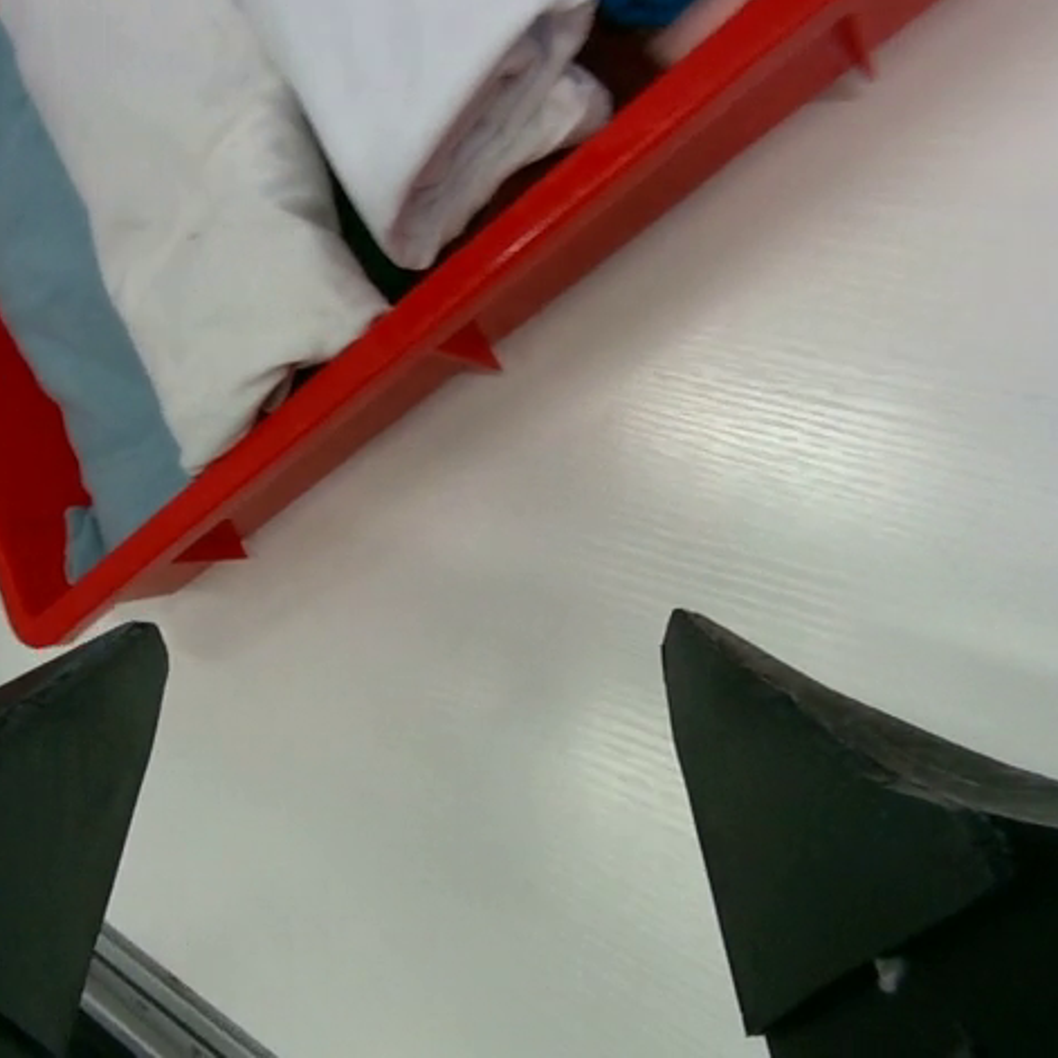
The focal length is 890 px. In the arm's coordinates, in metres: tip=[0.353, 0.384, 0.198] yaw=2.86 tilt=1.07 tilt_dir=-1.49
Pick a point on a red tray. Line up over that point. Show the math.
Red tray: pixel (805, 30)
Spot straight below the gripper: (709, 621)
Gap right in the image ≈ 0.053 m
Gap up in the image ≈ 0.137 m
Image right, in the arm's axes = (cos(yaw), sin(yaw)) = (cos(2.86), sin(2.86)) = (-0.961, 0.278)
Image up, in the arm's axes = (-sin(yaw), cos(yaw)) = (-0.278, -0.961)
Move = gap right · image right + gap up · image up = 0.053 · (-0.961, 0.278) + 0.137 · (-0.278, -0.961) = (-0.089, -0.117) m
Target = tip + move = (0.353, 0.384) + (-0.089, -0.117) = (0.264, 0.267) m
Distance to move = √((-0.089)² + (-0.117)²) = 0.147 m
Lined up to begin with (within 0.02 m)? 0.147 ≥ 0.02, so no
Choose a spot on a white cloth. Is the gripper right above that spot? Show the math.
White cloth: pixel (236, 284)
Spot straight below the gripper: (709, 621)
Gap right in the image ≈ -0.112 m
Gap up in the image ≈ 0.105 m
Image right, in the arm's axes = (cos(yaw), sin(yaw)) = (cos(2.86), sin(2.86)) = (-0.961, 0.278)
Image up, in the arm's axes = (-sin(yaw), cos(yaw)) = (-0.278, -0.961)
Move = gap right · image right + gap up · image up = -0.112 · (-0.961, 0.278) + 0.105 · (-0.278, -0.961) = (0.078, -0.132) m
Target = tip + move = (0.353, 0.384) + (0.078, -0.132) = (0.431, 0.252) m
Distance to move = √(0.078² + (-0.132)²) = 0.153 m
Lined up (within 0.02 m)? 0.153 ≥ 0.02, so no
